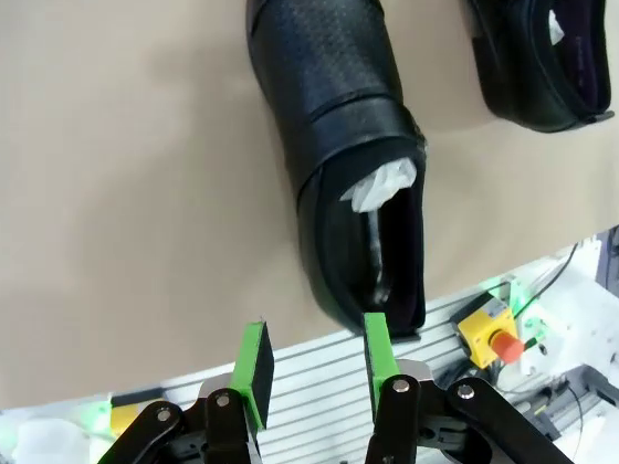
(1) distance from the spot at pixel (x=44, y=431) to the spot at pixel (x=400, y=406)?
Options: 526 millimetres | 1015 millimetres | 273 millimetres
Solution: 526 millimetres
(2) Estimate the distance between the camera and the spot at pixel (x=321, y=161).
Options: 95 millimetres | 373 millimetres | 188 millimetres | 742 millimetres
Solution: 188 millimetres
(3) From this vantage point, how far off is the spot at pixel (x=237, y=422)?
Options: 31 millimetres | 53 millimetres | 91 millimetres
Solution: 91 millimetres
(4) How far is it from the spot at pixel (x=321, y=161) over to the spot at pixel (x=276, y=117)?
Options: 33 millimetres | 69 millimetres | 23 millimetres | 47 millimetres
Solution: 47 millimetres
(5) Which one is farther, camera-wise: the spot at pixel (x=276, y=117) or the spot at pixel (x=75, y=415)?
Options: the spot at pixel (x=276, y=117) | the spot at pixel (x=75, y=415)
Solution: the spot at pixel (x=75, y=415)
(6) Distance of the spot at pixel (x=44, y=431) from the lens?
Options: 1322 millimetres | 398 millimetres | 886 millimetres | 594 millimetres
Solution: 398 millimetres
